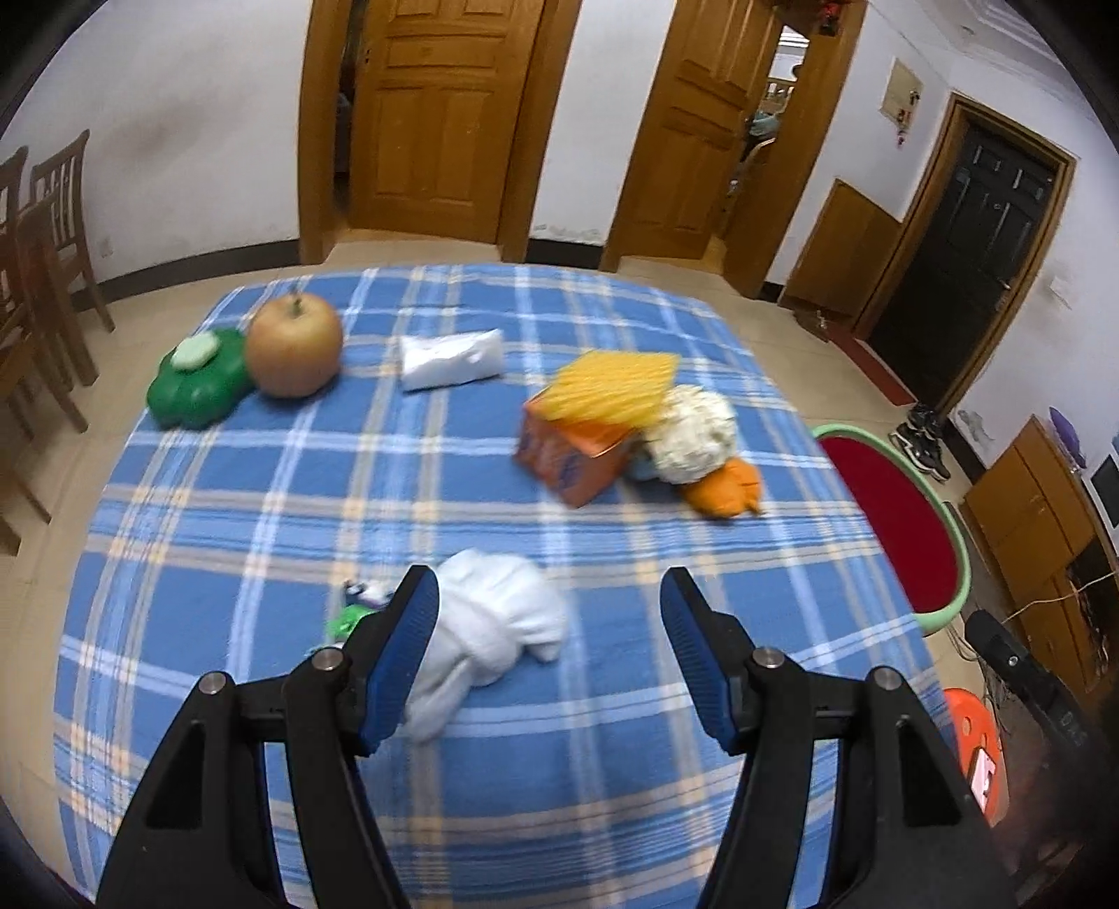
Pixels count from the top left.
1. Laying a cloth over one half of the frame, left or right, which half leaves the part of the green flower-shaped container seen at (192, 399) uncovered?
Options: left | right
right
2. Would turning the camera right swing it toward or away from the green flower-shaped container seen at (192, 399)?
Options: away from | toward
away from
